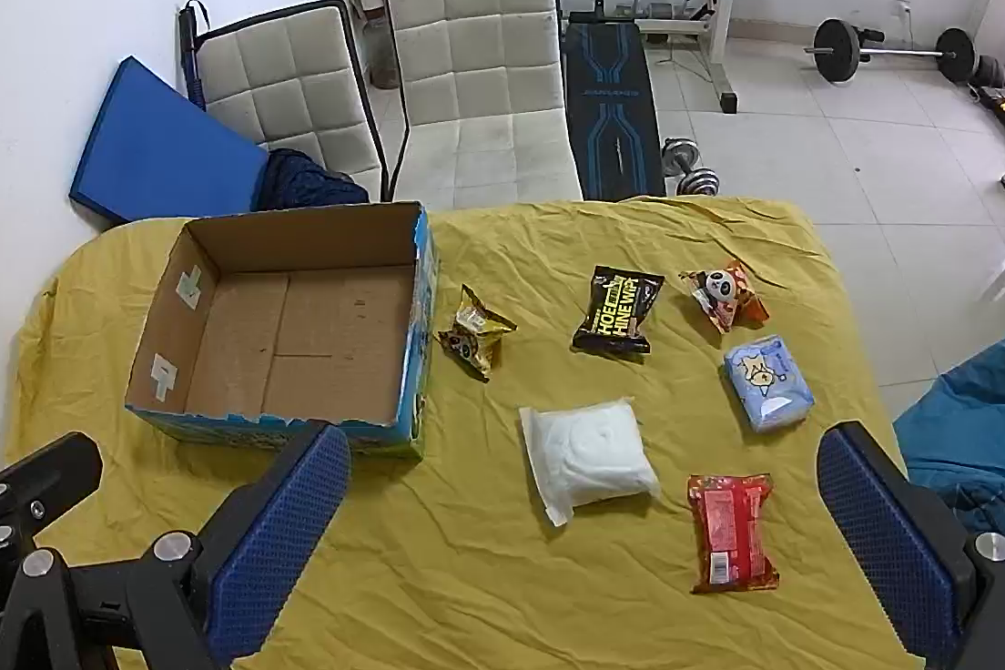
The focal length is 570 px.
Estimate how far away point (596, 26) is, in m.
2.08
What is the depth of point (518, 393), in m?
0.60
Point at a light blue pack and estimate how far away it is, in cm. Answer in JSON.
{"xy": [767, 381], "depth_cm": 57.0}
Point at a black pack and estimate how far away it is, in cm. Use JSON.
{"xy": [617, 311], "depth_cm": 65.1}
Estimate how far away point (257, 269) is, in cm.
67.5
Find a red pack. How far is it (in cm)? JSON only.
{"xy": [731, 532], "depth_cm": 48.0}
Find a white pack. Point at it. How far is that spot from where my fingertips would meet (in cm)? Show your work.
Where the fingertips would meet: at (584, 422), depth ~ 12.9 cm
White pack: at (590, 457), depth ~ 50.3 cm
Ahead = object depth - fingertip depth = 50.3 - 12.9 = 37.4 cm
Right of the fingertips ~ 0.9 cm
Down from the fingertips ~ 14.0 cm
Distance = sqrt(ahead**2 + right**2 + down**2) = sqrt(37.4**2 + 0.9**2 + 14.0**2) = 39.9 cm
